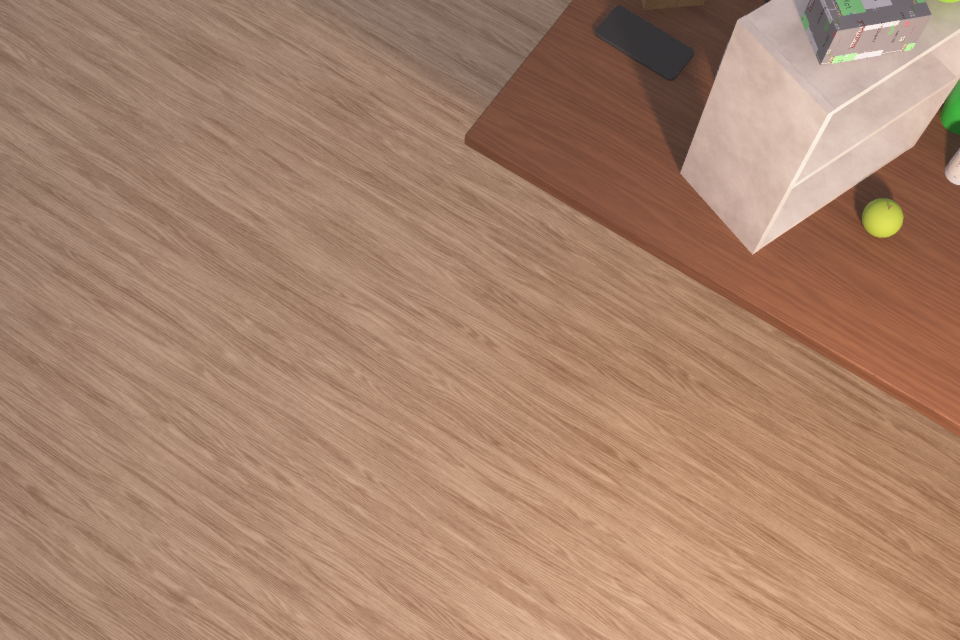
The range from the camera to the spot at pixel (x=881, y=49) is 1.58 m.
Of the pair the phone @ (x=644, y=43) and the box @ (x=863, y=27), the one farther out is the phone.
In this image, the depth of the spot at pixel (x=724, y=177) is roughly 1.85 m.
